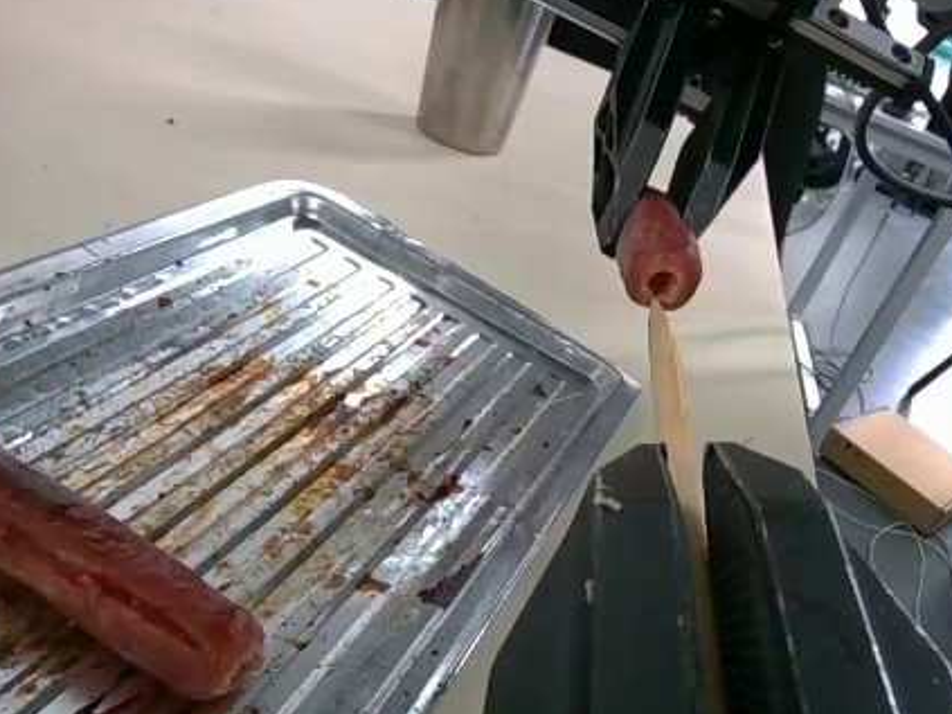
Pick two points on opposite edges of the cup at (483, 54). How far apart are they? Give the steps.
Actual size ≈ 5.3 cm
Edges: (431, 43), (534, 66)
Size in the image = √((534 − 431)² + (66 − 43)²) = 106 px
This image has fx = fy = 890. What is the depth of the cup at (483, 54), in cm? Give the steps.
Depth = focal length × actual size ÷ size in the image = 890 × 5.3 ÷ 106 = 44.5 cm
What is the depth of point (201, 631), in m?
0.160
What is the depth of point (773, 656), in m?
0.062
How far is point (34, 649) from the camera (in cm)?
15.9
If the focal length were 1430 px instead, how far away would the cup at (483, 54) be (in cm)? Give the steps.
Depth = focal length × actual size ÷ size in the image = 1430 × 5.3 ÷ 106 = 71.5 cm
